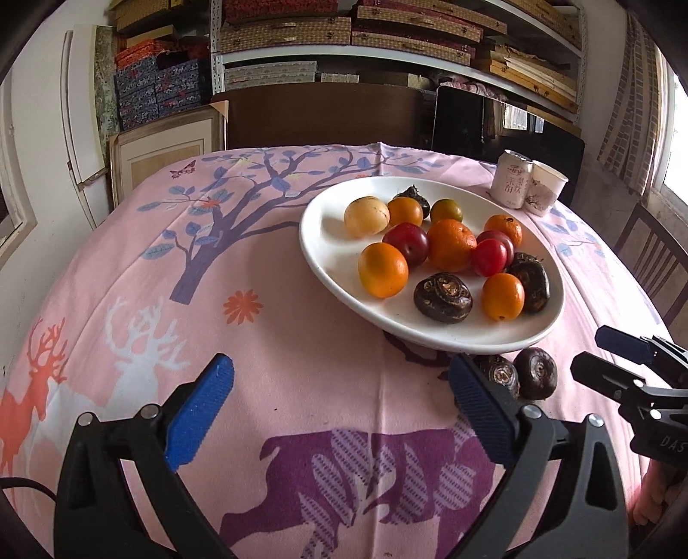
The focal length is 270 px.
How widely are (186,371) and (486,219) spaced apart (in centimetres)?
34.3

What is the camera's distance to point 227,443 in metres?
0.12

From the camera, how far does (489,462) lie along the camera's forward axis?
0.369 ft

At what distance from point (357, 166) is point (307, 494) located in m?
0.43

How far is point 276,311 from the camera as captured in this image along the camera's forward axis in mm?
191

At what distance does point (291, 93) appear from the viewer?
856 millimetres

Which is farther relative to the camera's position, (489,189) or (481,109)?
(481,109)

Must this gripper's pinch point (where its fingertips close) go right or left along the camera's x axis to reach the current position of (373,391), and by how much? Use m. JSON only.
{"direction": "right", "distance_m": 0.020}

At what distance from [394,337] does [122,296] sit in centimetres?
24.1

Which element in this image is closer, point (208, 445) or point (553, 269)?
point (208, 445)

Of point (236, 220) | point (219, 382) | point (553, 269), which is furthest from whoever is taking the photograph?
point (236, 220)

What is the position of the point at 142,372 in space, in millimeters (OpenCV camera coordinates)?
(-140, 63, 141)

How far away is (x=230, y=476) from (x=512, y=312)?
0.694 feet

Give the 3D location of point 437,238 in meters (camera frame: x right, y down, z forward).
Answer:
(0.079, -0.036, 0.204)

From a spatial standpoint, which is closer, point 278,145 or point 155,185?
point 155,185

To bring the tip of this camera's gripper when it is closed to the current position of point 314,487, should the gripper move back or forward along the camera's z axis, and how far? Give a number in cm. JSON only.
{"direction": "back", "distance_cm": 2.3}

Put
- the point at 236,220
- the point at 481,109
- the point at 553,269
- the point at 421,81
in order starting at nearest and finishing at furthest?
the point at 553,269 → the point at 236,220 → the point at 481,109 → the point at 421,81

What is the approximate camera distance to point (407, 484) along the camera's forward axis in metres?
0.11

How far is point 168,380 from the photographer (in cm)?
14.2

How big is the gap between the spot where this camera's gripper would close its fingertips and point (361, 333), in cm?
5.2

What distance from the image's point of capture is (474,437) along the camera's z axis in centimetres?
12.6

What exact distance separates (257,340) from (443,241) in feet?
0.52

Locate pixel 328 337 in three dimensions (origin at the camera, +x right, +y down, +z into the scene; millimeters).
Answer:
(-8, 37, 177)

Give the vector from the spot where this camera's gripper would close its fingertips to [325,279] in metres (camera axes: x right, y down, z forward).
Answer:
(-0.009, -0.037, 0.035)

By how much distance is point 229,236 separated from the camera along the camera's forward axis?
260mm

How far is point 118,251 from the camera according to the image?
0.23m

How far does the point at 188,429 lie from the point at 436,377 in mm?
145
